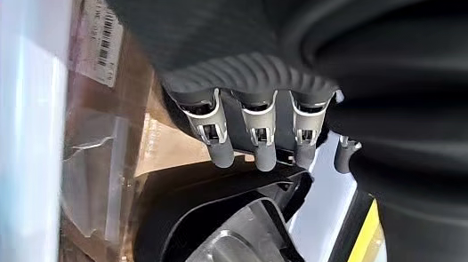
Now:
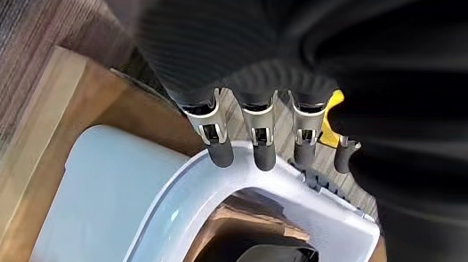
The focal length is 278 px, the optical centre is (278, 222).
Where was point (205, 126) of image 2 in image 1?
on the gripper
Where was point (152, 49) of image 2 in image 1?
on the gripper
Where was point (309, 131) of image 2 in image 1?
on the gripper
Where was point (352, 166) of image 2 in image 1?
on the gripper
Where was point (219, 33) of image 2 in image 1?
on the gripper
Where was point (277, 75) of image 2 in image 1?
on the gripper
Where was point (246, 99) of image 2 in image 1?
on the gripper
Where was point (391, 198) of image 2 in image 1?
on the gripper
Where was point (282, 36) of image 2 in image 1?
on the gripper
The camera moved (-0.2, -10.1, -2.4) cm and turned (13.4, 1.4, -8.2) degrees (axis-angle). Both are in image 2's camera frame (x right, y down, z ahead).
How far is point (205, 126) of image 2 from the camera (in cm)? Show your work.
In image 1: it moves with the camera, so can't triangulate
Depth by eye ≈ 13.1 cm
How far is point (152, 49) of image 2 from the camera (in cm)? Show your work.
In image 1: it moves with the camera, so can't triangulate
Depth by eye ≈ 7.7 cm
